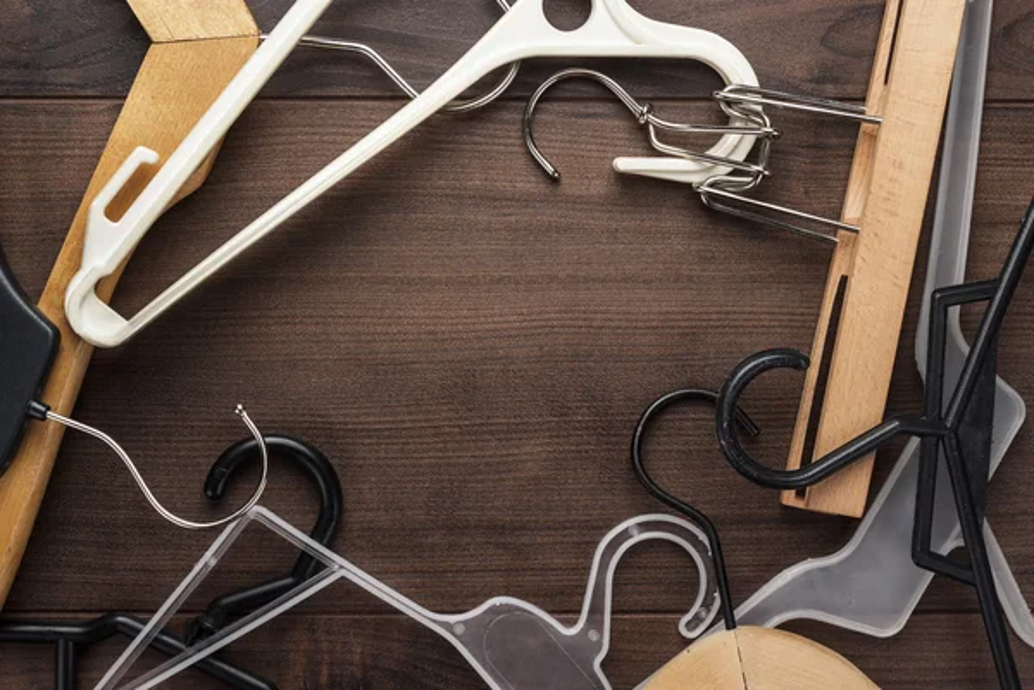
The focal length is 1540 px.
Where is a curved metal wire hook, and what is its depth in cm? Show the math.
Pixel: (654, 126)
Edge pixels: (526, 107), (776, 137)
Size in pixels = sqrt((776 - 526)^2 + (137 - 107)^2) = 252 px
True size: about 10.3 cm
Depth = focal length * true size / size in pixels = 1540 * 10.3 / 252 = 62.9 cm
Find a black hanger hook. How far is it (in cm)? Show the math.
Pixel: (679, 502)
Edge pixels: (666, 395), (728, 628)
Size in pixels = sqrt((728 - 666)^2 + (628 - 395)^2) = 241 px
True size: about 10.1 cm
Depth = focal length * true size / size in pixels = 1540 * 10.1 / 241 = 64.5 cm
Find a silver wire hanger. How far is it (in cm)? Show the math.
Pixel: (738, 169)
Edge pixels: (528, 107), (855, 228)
Size in pixels = sqrt((855 - 528)^2 + (228 - 107)^2) = 349 px
True size: about 14.3 cm
Depth = focal length * true size / size in pixels = 1540 * 14.3 / 349 = 63.1 cm
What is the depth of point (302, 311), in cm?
65.6
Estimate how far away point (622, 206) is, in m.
0.66
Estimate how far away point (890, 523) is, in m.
0.65
